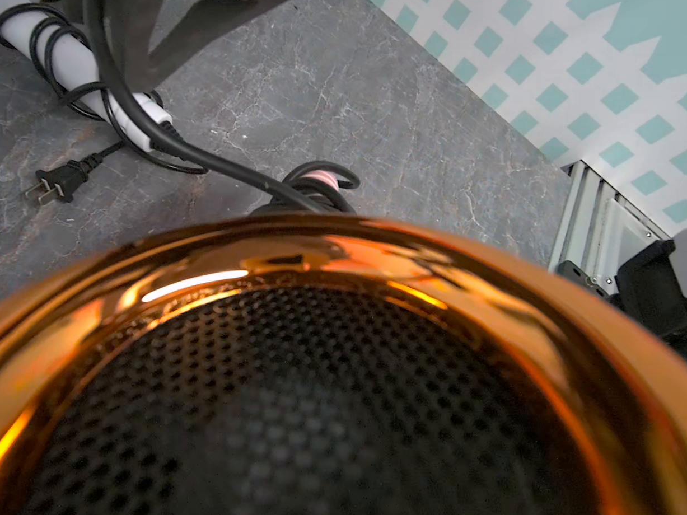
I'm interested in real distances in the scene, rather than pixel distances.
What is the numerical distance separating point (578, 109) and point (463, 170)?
228mm

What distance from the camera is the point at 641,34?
50.3 centimetres

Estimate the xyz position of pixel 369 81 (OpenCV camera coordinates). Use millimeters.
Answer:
(30, -210, 485)

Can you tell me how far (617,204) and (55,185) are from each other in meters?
0.71

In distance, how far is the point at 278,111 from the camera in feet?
1.29

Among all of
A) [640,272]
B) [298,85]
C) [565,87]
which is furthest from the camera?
[565,87]

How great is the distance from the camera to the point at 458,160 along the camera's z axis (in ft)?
1.63

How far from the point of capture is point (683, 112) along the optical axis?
0.53 m

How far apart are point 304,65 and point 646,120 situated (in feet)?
1.53

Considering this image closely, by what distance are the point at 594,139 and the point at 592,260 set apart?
189 mm

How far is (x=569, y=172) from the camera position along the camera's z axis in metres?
0.63

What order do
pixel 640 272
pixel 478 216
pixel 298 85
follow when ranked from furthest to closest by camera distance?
pixel 478 216
pixel 298 85
pixel 640 272

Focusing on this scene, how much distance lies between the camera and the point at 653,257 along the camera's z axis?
0.33 m

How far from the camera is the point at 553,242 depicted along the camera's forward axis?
1.669 ft

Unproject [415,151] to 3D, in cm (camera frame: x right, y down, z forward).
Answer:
(8.2, -12.0, 46.6)

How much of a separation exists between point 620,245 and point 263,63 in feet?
1.73

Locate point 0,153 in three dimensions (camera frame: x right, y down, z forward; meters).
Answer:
(-0.258, -0.073, 0.252)

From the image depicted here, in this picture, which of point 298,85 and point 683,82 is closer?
point 298,85

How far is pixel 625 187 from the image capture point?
0.62 m

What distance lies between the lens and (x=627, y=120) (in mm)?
565

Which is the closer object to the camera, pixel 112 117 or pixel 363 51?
pixel 112 117

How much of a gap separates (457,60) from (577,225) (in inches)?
11.54
